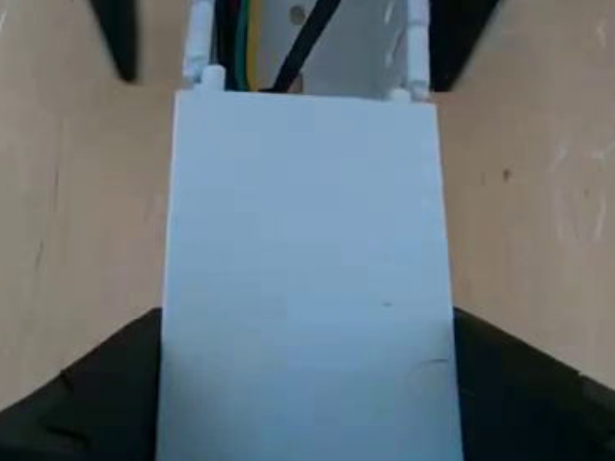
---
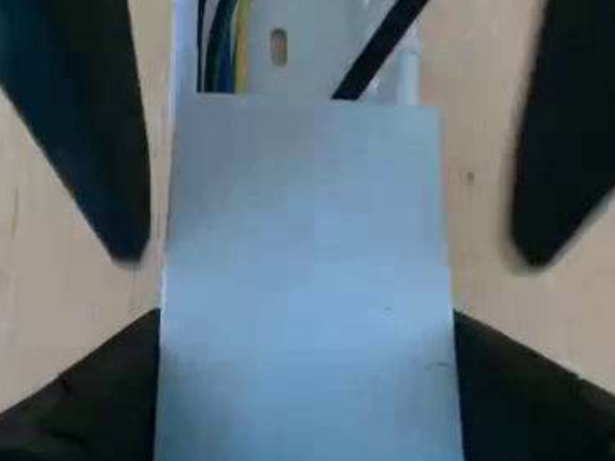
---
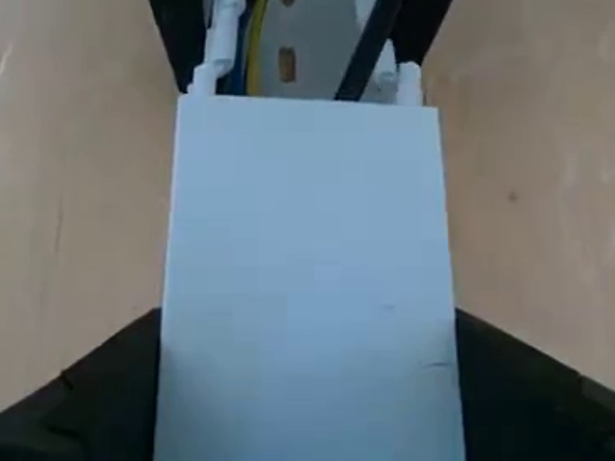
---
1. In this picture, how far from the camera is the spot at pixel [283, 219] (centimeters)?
around 9 cm
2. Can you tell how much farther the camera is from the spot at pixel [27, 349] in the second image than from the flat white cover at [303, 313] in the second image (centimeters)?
around 4 cm
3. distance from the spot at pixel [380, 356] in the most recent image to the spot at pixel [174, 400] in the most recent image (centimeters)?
around 3 cm
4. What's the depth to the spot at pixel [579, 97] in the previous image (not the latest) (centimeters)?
around 8 cm
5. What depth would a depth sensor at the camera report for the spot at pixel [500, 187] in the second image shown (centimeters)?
around 15 cm
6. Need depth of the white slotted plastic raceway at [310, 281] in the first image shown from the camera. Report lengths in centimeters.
around 9 cm
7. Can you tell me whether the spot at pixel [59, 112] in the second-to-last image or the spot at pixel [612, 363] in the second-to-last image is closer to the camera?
the spot at pixel [59, 112] in the second-to-last image
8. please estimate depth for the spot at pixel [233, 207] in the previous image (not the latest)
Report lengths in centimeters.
around 9 cm
